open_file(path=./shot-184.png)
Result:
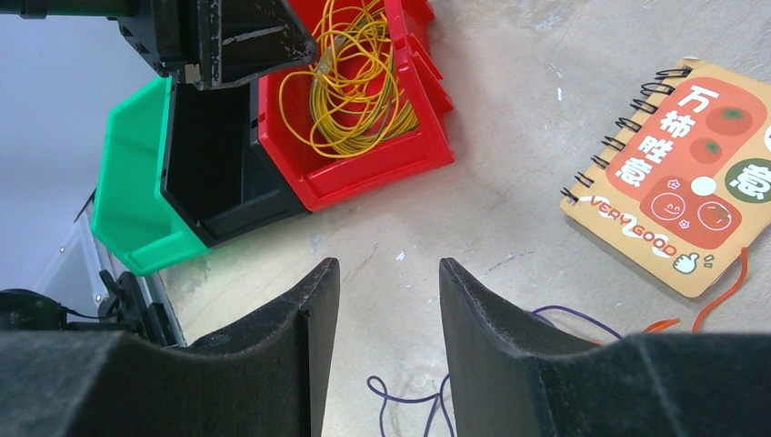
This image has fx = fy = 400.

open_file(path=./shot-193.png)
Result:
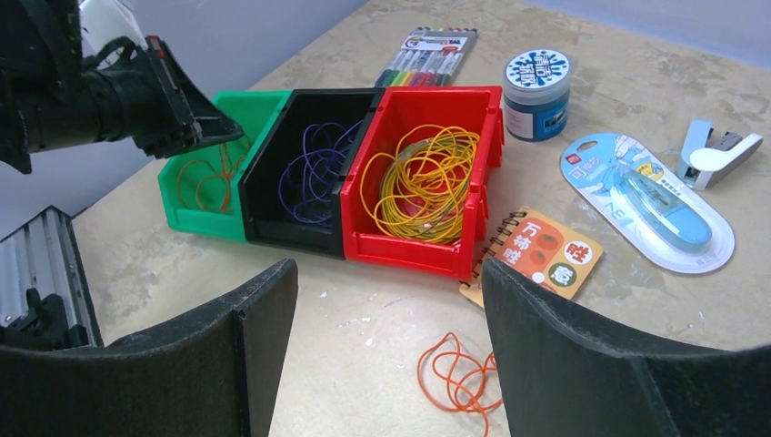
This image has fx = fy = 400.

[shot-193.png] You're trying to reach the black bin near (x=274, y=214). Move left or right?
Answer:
left
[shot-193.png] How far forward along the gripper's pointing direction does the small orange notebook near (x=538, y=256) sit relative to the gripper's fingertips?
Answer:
Something like 11.1 centimetres.
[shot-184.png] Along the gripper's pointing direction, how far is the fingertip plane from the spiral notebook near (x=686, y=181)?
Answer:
Close to 5.8 centimetres.
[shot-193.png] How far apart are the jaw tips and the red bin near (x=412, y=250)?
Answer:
About 19.6 centimetres straight-line.
